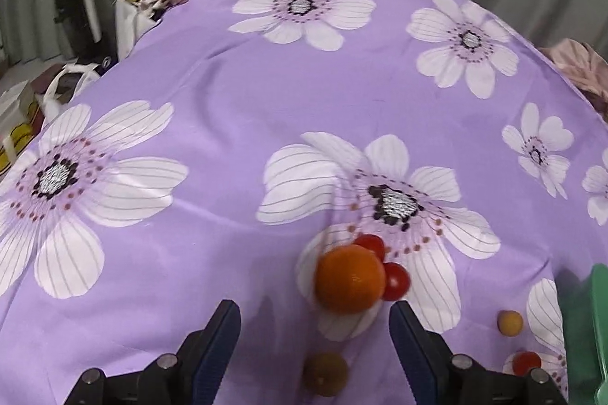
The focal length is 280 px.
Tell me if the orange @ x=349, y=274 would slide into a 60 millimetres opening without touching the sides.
yes
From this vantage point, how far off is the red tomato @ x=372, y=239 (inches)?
8.1 inches
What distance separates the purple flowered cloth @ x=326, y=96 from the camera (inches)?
12.8 inches
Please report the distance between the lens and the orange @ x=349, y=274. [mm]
163 millimetres
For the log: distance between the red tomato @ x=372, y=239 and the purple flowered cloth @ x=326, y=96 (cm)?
21.6 centimetres
